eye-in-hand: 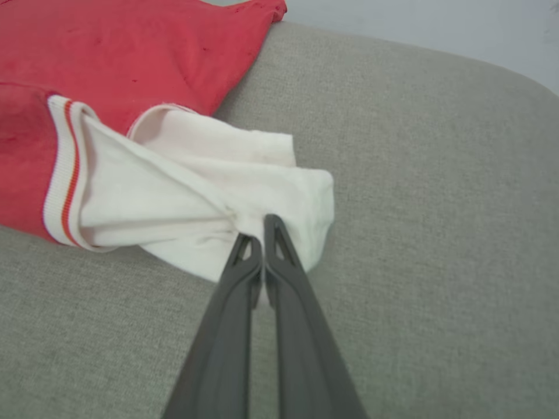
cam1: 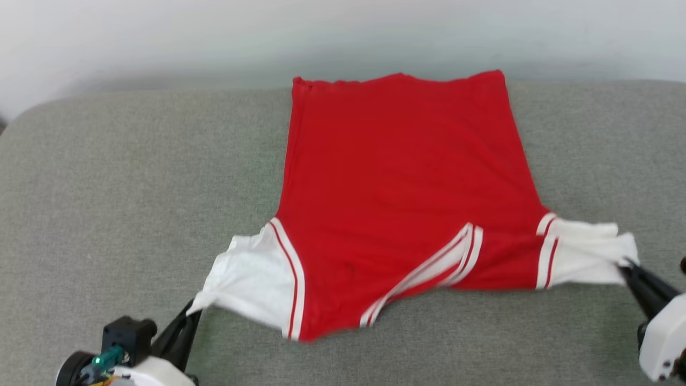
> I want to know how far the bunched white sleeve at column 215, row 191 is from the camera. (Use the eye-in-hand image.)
5.2 in
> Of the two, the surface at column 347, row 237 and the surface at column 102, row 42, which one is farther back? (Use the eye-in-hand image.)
The surface at column 102, row 42
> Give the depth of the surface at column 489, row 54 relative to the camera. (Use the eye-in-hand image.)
18.3 in
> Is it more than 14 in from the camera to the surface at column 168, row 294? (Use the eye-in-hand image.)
No
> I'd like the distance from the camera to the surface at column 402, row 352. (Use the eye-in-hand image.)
6.2 in
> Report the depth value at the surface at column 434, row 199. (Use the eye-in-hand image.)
8.2 in
